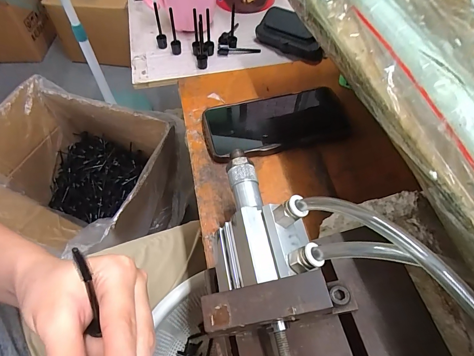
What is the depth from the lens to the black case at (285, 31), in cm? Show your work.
Opposite edges: (257, 25), (323, 58)
True size across the line of sight ≈ 10.3 cm
Size in pixels = √((323 − 257)² + (58 − 25)²) = 74 px
Focal length ≈ 290 px
Depth = focal length × true size / size in pixels = 290 × 10.3 / 74 = 40.4 cm
